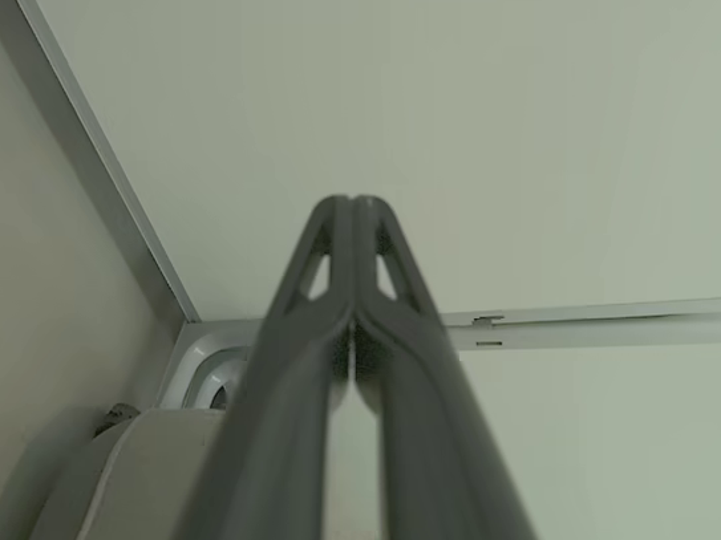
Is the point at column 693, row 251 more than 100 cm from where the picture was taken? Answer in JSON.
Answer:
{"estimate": false}
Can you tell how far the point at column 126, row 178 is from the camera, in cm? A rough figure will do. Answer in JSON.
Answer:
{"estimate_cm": 77}
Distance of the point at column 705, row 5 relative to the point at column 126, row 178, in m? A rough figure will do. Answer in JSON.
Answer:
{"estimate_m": 0.64}
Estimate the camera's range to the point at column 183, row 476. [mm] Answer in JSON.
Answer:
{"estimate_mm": 643}
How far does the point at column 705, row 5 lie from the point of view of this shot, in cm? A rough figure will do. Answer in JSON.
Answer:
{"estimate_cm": 56}
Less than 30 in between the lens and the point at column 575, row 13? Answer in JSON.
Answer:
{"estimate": true}
